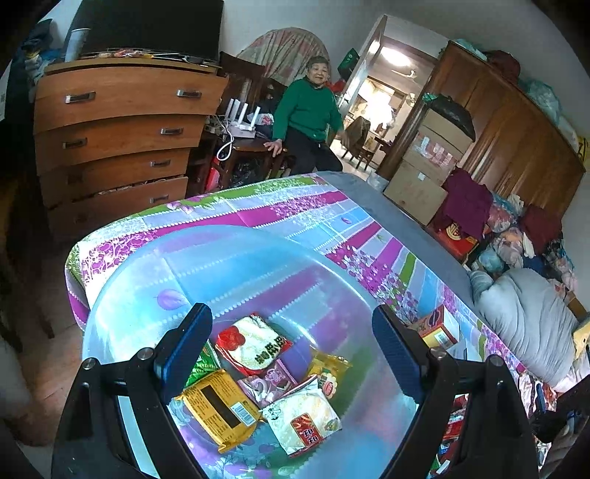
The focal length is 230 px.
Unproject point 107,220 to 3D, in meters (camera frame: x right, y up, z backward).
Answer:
(-0.888, 0.120, -0.805)

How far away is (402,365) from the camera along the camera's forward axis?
0.072 m

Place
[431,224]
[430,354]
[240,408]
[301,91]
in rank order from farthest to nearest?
[431,224]
[301,91]
[240,408]
[430,354]

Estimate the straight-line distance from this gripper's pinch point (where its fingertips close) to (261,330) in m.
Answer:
0.199

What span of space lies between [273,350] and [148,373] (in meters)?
0.255

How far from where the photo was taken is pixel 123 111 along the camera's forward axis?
0.506 m

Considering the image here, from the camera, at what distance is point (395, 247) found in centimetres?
80.7

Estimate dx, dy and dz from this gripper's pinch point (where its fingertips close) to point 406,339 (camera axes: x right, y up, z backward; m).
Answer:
(0.045, -0.002, 0.054)

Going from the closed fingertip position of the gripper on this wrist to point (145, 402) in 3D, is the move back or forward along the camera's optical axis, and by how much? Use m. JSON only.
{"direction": "back", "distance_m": 0.086}

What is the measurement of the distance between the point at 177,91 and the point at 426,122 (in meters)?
1.667

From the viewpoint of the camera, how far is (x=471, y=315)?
698 millimetres

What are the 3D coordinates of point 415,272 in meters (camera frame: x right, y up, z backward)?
(0.438, -0.097, -0.730)

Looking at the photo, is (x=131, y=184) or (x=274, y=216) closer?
(x=274, y=216)

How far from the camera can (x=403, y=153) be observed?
1.569 m

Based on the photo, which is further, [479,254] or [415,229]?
[479,254]

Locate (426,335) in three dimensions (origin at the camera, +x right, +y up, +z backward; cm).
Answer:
(24.9, -16.9, -35.0)

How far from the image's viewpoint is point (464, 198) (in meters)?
1.309

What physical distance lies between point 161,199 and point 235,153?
49.1 cm

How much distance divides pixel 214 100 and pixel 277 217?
2.112 feet

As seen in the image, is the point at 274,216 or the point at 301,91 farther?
the point at 301,91

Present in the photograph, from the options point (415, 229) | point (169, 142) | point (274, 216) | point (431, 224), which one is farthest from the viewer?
point (431, 224)

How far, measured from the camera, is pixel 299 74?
1.632m

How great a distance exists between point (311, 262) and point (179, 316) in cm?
20.6

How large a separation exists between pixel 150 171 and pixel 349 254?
3.119 ft

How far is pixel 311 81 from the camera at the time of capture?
4.214ft

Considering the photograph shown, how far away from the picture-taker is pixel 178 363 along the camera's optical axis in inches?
2.73

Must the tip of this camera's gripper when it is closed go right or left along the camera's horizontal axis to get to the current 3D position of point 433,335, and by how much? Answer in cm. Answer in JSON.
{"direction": "right", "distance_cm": 26.0}
